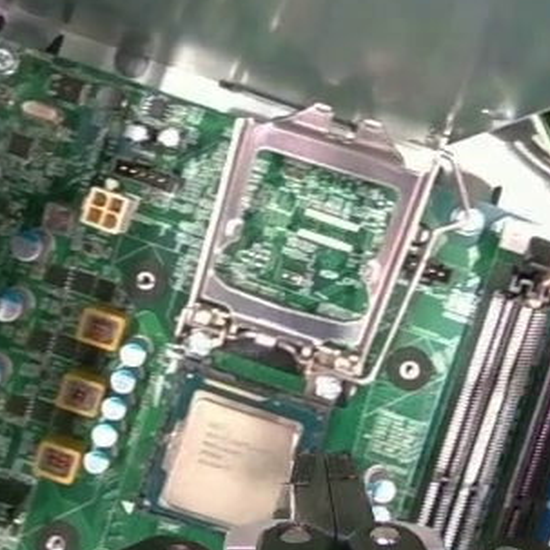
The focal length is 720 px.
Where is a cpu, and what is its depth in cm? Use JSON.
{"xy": [229, 458], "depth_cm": 18.9}
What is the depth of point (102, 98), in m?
0.193
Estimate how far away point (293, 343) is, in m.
0.189
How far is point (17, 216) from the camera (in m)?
0.195
